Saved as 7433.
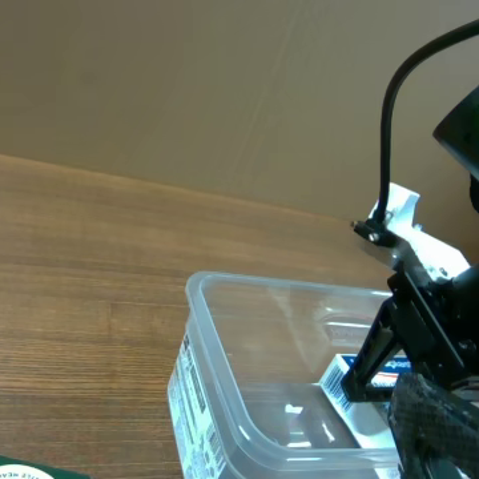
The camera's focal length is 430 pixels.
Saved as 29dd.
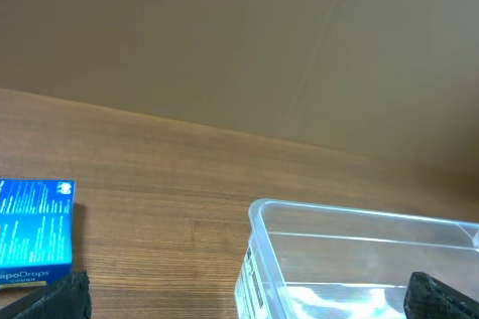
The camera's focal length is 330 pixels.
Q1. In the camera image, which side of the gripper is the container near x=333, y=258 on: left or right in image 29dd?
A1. right

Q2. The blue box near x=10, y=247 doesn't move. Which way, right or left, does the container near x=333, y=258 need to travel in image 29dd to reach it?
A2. left

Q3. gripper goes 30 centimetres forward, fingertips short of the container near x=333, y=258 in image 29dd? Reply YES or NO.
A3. NO

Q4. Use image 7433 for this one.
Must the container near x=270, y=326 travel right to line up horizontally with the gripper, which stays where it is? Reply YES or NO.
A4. NO

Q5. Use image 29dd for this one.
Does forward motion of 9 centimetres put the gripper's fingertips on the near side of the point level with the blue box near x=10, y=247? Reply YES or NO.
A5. YES

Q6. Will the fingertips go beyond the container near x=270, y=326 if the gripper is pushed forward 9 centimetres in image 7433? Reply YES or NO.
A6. NO

